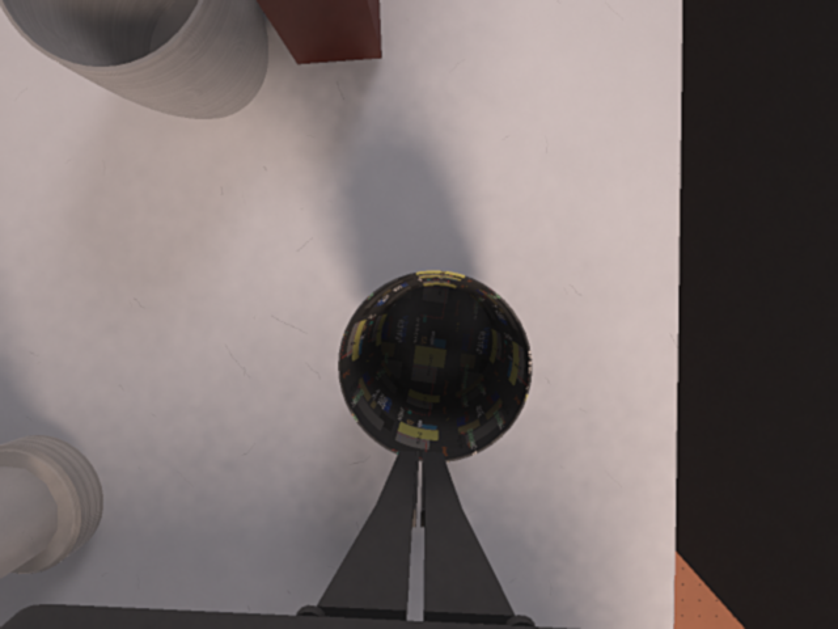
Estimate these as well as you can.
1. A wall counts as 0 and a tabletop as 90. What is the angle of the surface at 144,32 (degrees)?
23°
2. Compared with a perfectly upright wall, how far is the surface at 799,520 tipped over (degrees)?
0°
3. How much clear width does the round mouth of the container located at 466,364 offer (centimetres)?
8cm
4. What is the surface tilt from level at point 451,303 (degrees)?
0°
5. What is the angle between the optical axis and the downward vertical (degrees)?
5°
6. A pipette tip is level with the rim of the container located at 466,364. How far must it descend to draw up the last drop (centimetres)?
8cm
